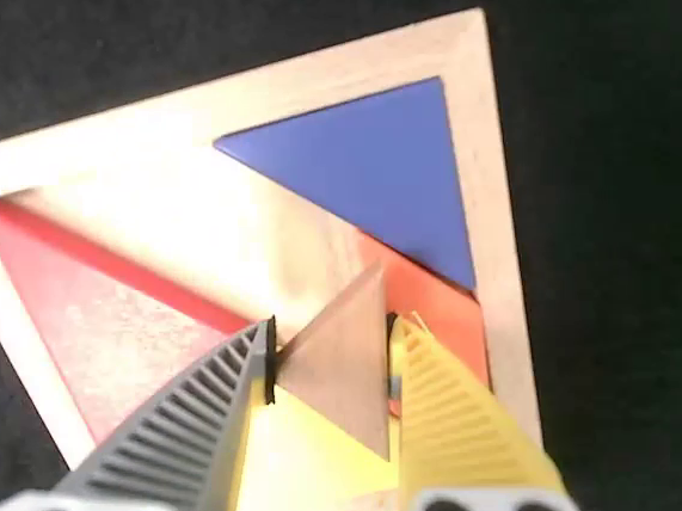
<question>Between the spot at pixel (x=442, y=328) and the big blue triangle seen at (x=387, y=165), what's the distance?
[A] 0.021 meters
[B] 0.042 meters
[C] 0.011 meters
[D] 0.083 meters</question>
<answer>B</answer>
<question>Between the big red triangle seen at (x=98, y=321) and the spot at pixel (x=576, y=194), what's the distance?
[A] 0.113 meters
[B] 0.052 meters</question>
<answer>A</answer>
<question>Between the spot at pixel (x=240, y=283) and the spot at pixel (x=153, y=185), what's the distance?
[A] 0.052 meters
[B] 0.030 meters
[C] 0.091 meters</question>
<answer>B</answer>
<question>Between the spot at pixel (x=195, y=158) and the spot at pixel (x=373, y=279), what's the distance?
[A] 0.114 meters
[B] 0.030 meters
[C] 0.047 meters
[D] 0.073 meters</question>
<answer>C</answer>
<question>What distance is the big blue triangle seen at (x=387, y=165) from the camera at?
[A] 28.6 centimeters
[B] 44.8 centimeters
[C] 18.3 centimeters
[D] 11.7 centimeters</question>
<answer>D</answer>
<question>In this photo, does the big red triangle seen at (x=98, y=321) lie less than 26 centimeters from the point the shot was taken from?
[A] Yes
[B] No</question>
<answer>A</answer>
